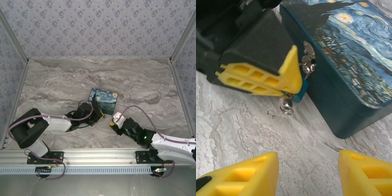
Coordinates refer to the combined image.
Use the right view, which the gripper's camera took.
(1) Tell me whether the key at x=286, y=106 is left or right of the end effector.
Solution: left
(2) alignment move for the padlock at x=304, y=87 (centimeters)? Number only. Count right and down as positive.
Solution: [-0.4, -1.4]
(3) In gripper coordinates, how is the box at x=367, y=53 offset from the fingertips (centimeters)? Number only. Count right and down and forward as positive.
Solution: [5.9, -4.5, 9.0]
